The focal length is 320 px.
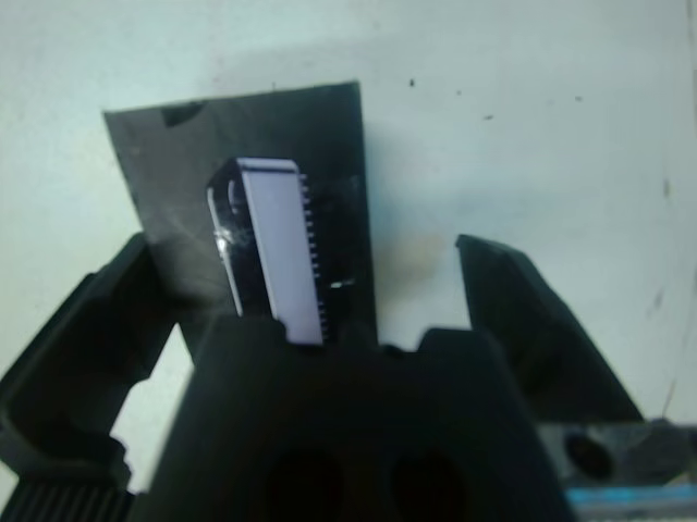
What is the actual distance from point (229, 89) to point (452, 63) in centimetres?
7.4

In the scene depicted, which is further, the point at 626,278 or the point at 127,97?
the point at 626,278

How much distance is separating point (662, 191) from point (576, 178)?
0.141 ft

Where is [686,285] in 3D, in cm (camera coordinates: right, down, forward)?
(16.1, 1.0, 14.0)

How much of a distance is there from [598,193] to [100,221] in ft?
0.596

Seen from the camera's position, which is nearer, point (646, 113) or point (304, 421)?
point (304, 421)

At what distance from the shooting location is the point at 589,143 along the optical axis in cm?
12.0

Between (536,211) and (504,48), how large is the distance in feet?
0.193

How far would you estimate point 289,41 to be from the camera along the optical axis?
0.099 m

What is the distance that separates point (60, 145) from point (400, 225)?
0.113m

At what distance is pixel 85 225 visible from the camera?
0.341 feet

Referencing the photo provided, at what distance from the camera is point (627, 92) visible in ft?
0.385

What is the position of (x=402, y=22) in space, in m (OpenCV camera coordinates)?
(0.022, -0.078, 0.103)

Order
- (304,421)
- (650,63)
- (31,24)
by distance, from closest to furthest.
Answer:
(304,421) → (31,24) → (650,63)

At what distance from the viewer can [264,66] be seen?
10.0 cm

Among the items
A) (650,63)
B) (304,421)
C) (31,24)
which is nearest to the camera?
(304,421)

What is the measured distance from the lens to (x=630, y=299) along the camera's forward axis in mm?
137

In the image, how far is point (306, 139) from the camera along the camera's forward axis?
0.212 ft

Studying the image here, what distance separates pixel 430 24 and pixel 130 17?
0.092 meters

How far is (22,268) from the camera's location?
0.347 ft

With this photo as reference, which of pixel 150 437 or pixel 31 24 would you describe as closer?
pixel 31 24

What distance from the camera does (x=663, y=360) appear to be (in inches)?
5.80

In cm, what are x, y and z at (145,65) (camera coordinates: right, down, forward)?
(-5.6, -5.9, 9.6)
